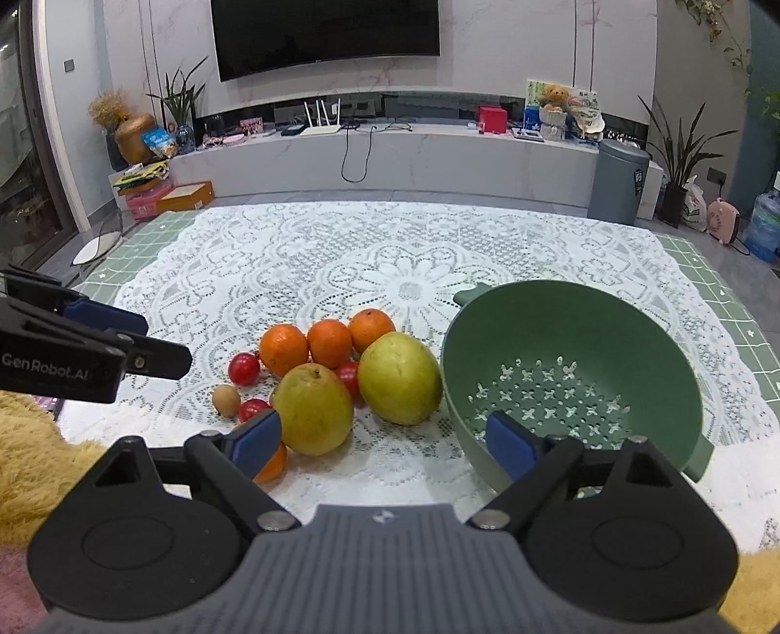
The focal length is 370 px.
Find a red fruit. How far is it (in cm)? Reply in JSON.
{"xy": [244, 366], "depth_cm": 31.6}
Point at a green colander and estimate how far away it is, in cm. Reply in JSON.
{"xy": [567, 357], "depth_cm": 31.4}
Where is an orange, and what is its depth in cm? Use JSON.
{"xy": [282, 346], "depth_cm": 31.2}
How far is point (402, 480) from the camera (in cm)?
25.4
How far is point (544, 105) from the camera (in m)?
1.49
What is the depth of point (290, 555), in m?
0.04
